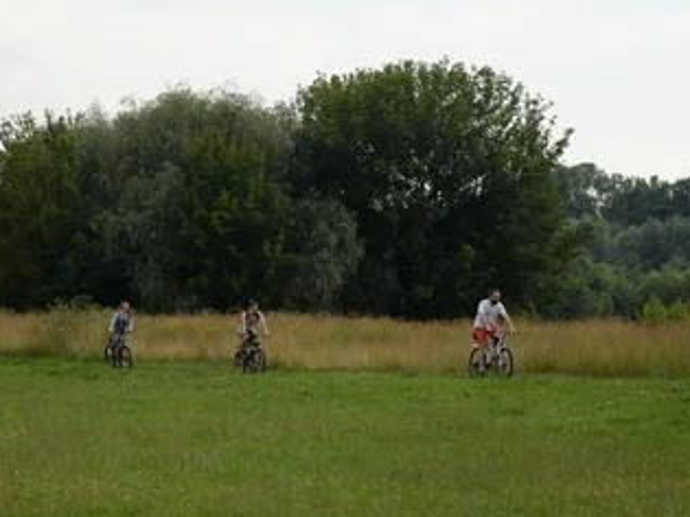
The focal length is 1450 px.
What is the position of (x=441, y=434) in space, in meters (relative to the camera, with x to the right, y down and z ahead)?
(1.42, 2.61, 21.48)

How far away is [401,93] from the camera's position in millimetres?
74995

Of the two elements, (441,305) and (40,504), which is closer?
(40,504)

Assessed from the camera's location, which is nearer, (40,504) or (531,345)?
(40,504)

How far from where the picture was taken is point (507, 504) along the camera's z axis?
15006 millimetres

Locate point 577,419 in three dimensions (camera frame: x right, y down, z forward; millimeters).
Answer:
(3722, 2586, 23460)

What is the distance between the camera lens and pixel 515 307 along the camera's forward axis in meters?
76.2

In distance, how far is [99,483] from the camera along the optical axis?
54.8ft

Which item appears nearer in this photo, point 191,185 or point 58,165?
point 191,185

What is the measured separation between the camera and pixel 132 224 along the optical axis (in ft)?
220

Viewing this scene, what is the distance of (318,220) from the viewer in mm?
69808

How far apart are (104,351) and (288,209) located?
84.4 feet

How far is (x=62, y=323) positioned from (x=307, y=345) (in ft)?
32.7

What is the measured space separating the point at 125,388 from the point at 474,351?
8306 mm

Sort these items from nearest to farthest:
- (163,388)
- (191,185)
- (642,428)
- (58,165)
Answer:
(642,428), (163,388), (191,185), (58,165)

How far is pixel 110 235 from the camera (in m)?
68.0

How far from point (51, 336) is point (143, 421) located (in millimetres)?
23538

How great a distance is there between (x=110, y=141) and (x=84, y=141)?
2.71 metres

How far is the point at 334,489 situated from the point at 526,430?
6.45m

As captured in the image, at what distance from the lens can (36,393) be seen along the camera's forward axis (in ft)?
100

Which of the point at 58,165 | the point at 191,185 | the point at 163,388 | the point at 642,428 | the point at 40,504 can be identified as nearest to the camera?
the point at 40,504

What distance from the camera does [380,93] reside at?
7519cm

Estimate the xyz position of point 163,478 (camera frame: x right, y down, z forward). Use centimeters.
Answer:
(-216, 262, 1713)
